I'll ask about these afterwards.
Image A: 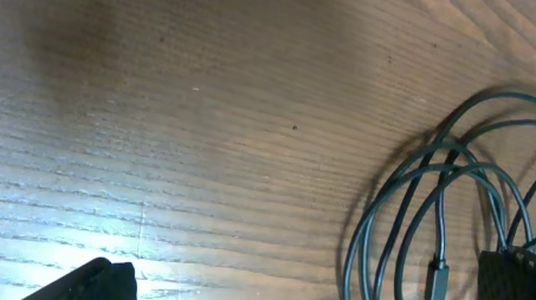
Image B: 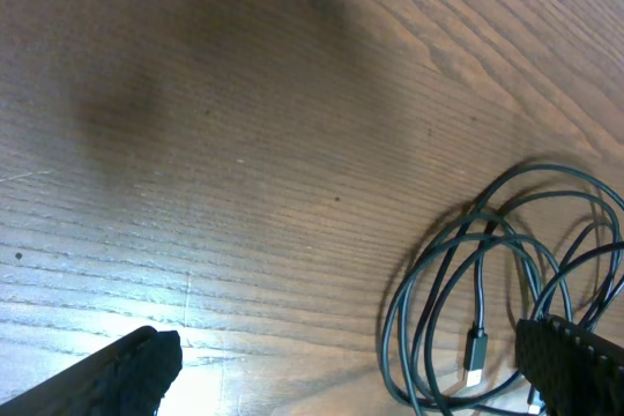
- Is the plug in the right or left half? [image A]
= right
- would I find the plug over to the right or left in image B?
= right
